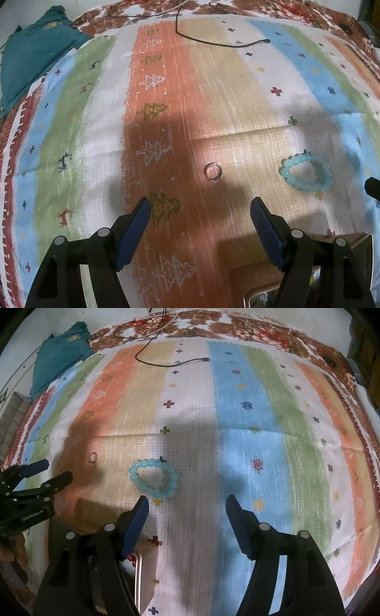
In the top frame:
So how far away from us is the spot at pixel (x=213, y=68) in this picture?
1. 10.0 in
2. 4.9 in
1
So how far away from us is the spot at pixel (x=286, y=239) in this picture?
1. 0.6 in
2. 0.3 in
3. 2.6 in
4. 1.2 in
3
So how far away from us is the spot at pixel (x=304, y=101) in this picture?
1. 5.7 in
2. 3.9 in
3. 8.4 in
3
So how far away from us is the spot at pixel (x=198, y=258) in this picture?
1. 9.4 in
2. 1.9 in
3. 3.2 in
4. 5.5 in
4
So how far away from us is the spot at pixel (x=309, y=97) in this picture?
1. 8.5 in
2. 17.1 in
1
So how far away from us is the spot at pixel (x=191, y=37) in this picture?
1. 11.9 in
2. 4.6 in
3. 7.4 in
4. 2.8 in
1
